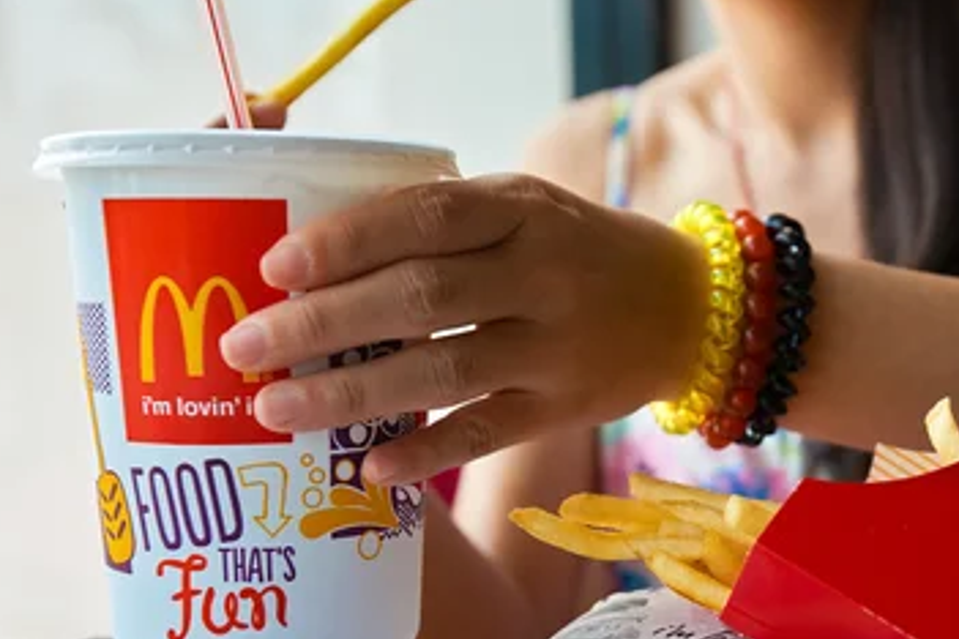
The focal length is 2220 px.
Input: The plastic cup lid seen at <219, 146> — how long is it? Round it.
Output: ~0.09 m
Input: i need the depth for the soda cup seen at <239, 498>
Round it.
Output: ~0.51 m
